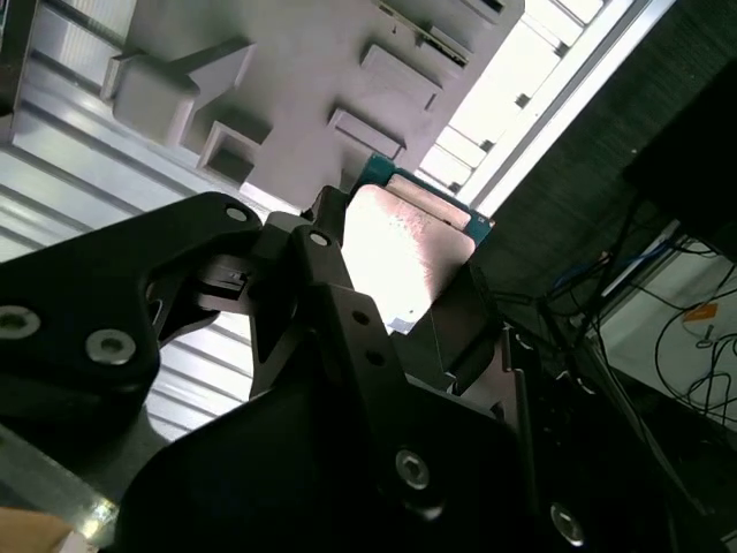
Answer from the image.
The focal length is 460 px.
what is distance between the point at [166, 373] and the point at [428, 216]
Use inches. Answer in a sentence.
The distance from the point at [166, 373] to the point at [428, 216] is 16.6 inches.

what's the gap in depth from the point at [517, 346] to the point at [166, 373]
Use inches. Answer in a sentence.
How much farther the point at [166, 373] is than the point at [517, 346] from the camera: 14.0 inches.

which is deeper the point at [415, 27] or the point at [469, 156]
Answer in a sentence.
Of the two, the point at [415, 27] and the point at [469, 156], the farther is the point at [469, 156].

